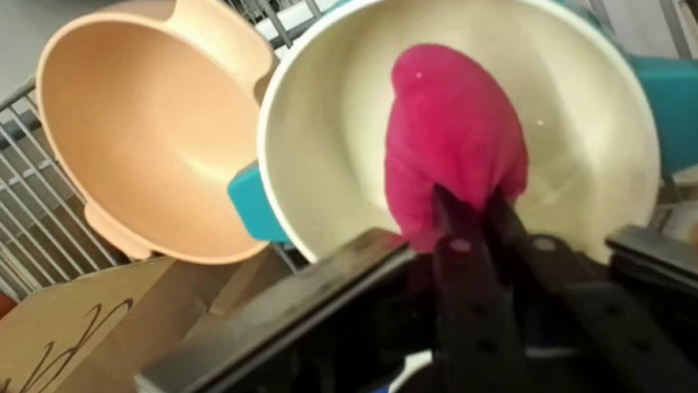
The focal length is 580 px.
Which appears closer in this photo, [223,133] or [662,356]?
[662,356]

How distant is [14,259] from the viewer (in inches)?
27.35

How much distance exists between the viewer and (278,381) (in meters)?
0.095

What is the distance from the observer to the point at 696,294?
106 mm

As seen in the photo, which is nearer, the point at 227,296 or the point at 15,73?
the point at 227,296

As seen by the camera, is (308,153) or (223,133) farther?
(223,133)

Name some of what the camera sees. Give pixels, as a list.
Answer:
- white pot (591, 156)

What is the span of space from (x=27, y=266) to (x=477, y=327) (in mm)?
733

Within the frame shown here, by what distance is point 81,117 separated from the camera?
250 mm

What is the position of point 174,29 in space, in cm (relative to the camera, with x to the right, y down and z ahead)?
(-6.0, -5.7, 19.8)

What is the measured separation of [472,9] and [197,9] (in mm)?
93

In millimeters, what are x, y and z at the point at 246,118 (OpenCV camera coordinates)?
(-48, -37, 271)

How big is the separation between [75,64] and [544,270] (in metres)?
0.199

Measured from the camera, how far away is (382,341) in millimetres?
119

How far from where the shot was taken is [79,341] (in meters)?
0.325

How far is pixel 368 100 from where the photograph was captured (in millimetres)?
199

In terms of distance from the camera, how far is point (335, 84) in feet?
0.633

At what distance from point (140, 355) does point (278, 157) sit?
0.138 m
